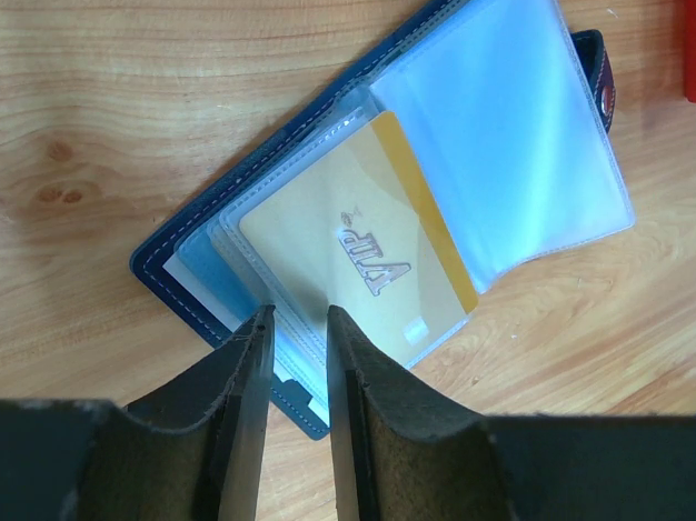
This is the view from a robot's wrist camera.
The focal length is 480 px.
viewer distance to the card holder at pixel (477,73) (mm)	143
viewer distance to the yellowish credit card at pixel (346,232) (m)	0.14
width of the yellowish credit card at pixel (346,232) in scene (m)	0.05
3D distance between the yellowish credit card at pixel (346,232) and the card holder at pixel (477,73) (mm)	62
